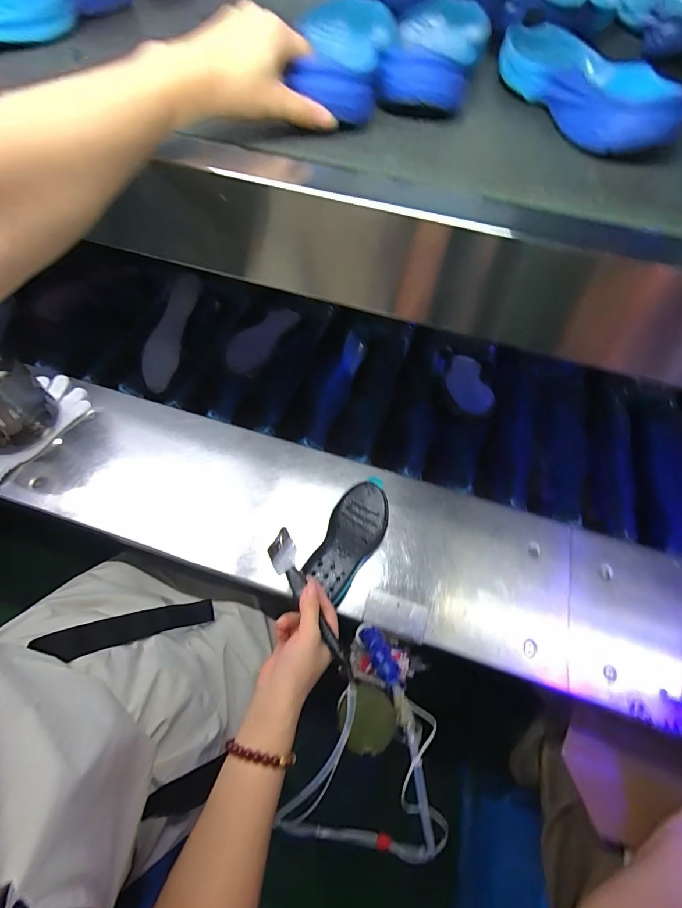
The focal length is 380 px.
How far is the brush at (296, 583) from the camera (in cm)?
40.9
